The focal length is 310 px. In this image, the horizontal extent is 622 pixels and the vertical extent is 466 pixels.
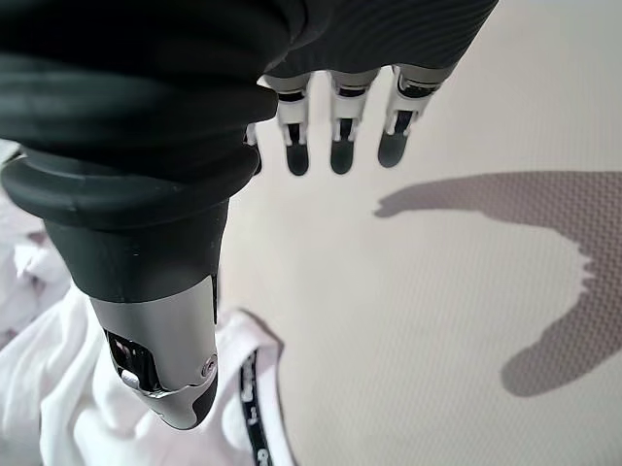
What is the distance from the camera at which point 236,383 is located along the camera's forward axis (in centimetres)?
21.5

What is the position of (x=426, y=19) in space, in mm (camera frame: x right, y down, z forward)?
(30, -54, 72)

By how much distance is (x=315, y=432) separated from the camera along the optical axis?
0.212 metres

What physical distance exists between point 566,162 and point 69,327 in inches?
15.07

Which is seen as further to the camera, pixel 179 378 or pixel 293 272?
pixel 293 272

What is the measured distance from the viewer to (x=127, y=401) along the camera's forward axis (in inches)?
8.14

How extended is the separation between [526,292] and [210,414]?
0.730 feet

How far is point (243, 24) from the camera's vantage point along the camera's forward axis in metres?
0.049

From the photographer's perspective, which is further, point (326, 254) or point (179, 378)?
point (326, 254)

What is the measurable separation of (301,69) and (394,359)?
0.187 metres

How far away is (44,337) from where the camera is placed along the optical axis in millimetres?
233

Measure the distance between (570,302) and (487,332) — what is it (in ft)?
0.177

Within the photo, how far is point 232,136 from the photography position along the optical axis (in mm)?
61

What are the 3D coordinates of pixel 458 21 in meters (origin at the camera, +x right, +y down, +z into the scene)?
(0.039, -0.055, 0.074)

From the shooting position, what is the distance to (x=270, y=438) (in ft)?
0.682

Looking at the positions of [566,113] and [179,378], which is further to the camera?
[566,113]

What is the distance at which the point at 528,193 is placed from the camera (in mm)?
214

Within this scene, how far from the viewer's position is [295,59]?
0.088 metres

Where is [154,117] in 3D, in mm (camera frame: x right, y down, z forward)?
(-21, -19, 46)

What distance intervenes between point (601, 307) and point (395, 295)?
124 mm

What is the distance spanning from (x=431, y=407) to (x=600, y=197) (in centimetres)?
17.8
